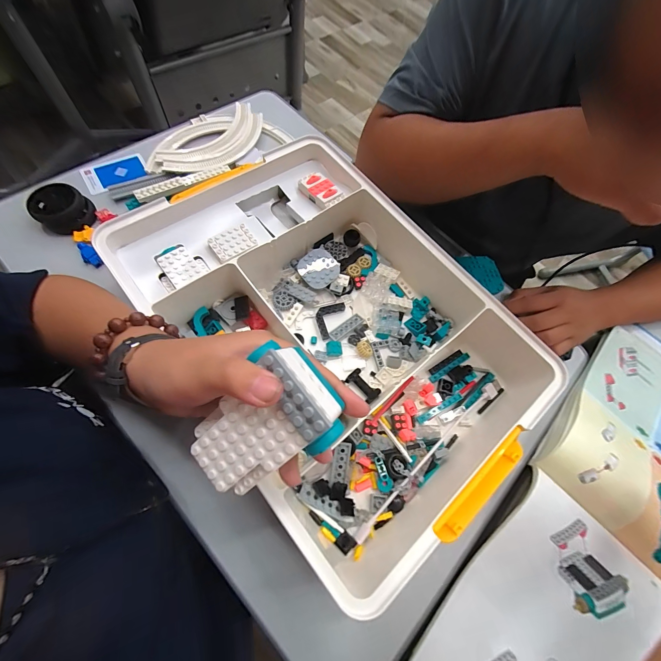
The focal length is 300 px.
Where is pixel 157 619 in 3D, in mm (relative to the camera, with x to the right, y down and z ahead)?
(-104, 175, 184)

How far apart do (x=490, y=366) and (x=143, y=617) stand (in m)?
0.390

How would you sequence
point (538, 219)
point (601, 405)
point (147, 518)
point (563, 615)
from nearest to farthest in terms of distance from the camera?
1. point (147, 518)
2. point (563, 615)
3. point (601, 405)
4. point (538, 219)

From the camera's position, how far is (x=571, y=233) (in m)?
0.473

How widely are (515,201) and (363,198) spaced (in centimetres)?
24.4

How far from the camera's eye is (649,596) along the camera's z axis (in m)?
0.293

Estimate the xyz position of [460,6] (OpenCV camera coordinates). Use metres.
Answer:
(0.143, -0.358, 0.335)

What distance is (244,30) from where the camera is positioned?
3.181 ft

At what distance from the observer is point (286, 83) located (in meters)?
1.313

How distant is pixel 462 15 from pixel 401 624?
0.632 meters

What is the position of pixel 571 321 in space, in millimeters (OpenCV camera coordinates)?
(301, -11, 380)

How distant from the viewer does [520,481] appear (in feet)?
1.130

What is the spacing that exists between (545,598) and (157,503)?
1.216ft

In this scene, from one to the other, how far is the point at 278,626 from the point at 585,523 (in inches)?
12.50

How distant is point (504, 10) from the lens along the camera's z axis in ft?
1.070

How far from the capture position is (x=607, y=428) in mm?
356

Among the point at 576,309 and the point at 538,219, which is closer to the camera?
the point at 576,309

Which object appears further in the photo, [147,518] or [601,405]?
[601,405]

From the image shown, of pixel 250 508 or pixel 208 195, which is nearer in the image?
pixel 250 508

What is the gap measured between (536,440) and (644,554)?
0.452 feet

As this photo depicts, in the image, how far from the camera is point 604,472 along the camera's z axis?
0.328 m

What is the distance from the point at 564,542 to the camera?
0.985ft

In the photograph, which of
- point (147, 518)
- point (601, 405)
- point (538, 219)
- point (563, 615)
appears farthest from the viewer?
point (538, 219)
